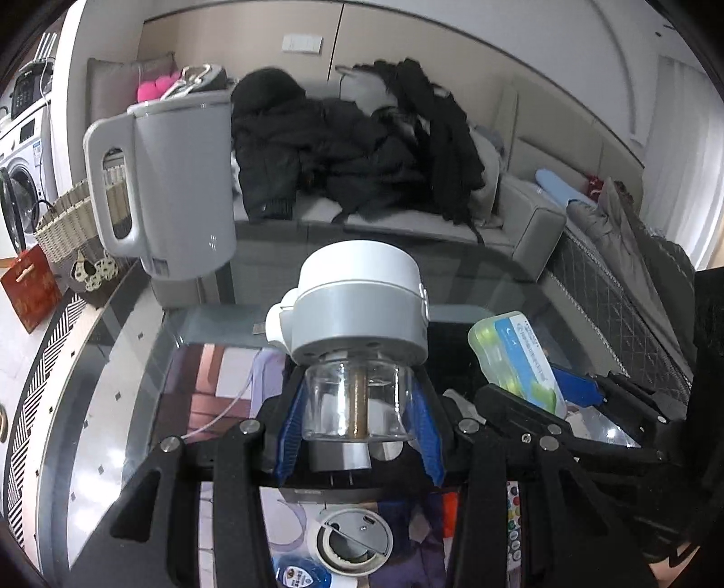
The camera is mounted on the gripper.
Distance of the point at (x=392, y=296) from the lens in cm? ~9.2cm
What's the distance from my viewpoint to the point at (x=549, y=240) in cm? ~76.9cm
Between the point at (x=543, y=296) and the point at (x=539, y=280), which is further from where the shot was taken? the point at (x=539, y=280)
Work out how far the point at (x=392, y=296) is from the point at (x=348, y=397). Answer in cm. ~3.7cm
What depth would a depth sensor at the camera report for the point at (x=348, y=397) in cm? ~9.0cm
Check whether the point at (x=204, y=103) lies at a greater depth than the point at (x=583, y=220). no
